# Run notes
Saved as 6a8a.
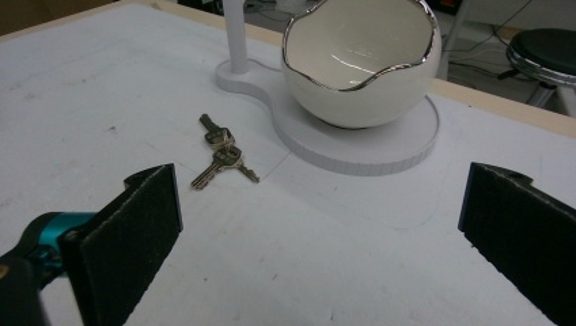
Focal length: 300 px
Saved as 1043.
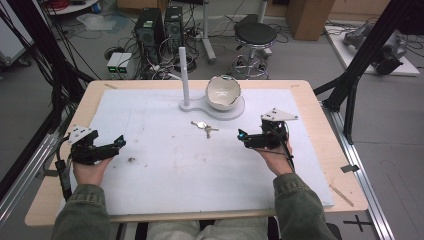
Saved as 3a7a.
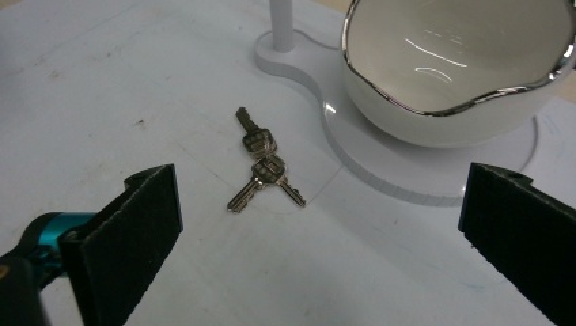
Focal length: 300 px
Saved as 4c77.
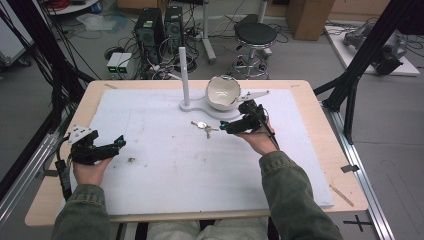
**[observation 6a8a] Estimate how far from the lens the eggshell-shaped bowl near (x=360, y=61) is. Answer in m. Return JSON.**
{"estimate_m": 0.301}

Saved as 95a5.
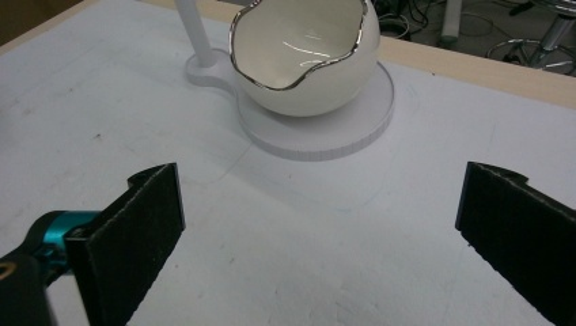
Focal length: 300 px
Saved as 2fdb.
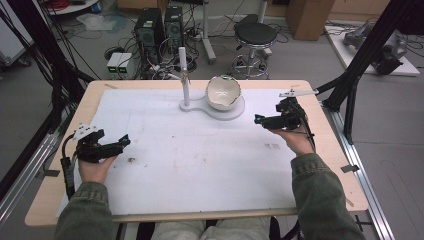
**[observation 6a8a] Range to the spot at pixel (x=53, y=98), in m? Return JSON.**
{"estimate_m": 0.326}

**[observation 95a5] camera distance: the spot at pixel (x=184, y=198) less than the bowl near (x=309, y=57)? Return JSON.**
{"estimate": true}

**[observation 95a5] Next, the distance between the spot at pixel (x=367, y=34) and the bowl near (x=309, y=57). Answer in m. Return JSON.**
{"estimate_m": 0.098}

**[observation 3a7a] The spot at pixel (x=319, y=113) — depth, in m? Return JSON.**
{"estimate_m": 0.258}

